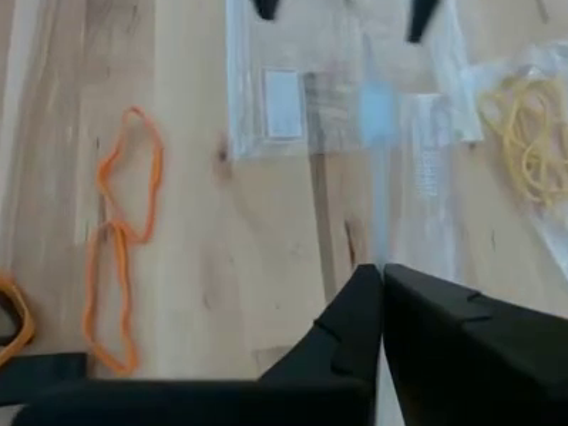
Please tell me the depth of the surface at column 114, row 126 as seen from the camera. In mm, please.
283 mm

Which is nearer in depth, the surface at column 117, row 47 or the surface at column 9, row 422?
the surface at column 9, row 422

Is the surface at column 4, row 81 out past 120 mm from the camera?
yes

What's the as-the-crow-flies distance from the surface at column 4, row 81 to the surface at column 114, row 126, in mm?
74 mm

